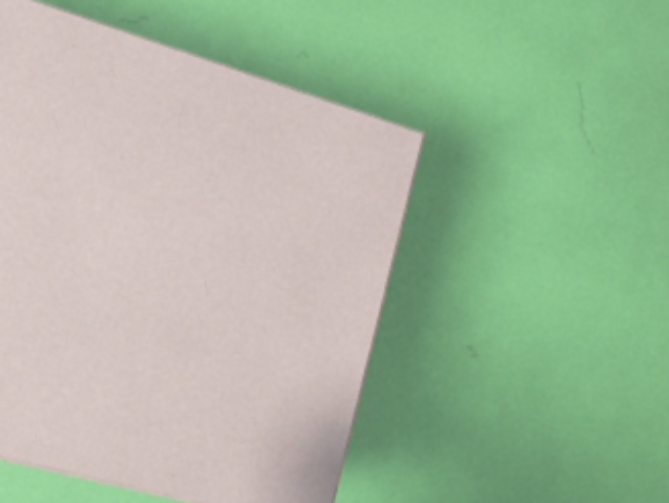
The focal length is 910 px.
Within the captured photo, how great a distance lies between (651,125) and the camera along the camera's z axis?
0.817 ft

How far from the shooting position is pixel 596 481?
9.36 inches

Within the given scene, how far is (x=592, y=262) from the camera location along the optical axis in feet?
0.79

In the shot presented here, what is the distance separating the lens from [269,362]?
0.550 feet

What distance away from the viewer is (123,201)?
0.528 feet

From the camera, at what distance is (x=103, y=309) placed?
0.521 ft

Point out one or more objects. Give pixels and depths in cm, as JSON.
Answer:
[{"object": "box", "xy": [66, 248], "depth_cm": 15.7}]
